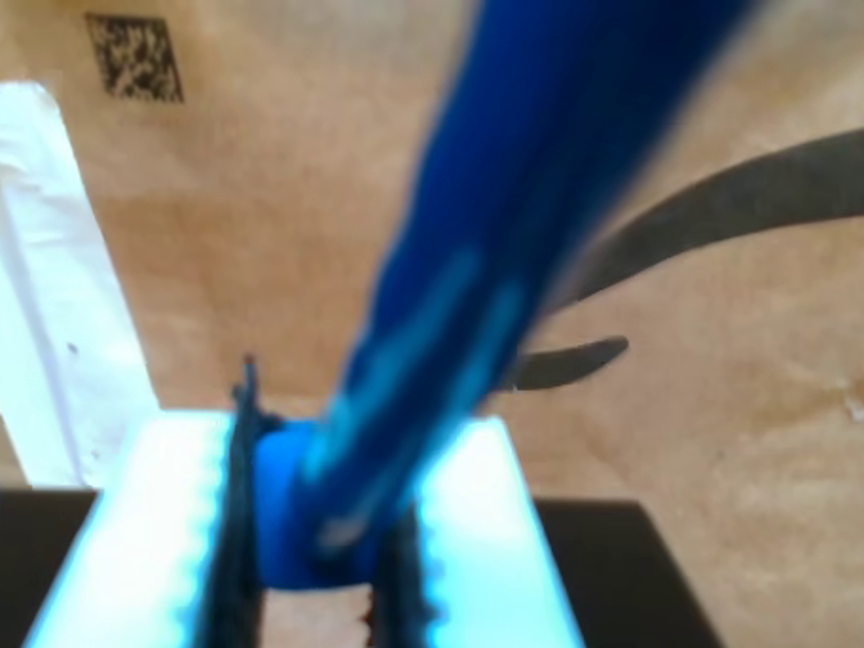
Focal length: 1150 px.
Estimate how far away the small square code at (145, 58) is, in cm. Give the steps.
Actual size ≈ 1.8 cm
Opposite edges: (95, 58), (175, 58)
Size in the image = 175 − 95 = 80 px
Depth = focal length × actual size ÷ size in the image = 1150 × 1.8 ÷ 80 = 25.9 cm
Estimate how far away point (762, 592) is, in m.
0.33
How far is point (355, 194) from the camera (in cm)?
27.1
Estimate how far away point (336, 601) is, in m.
0.34
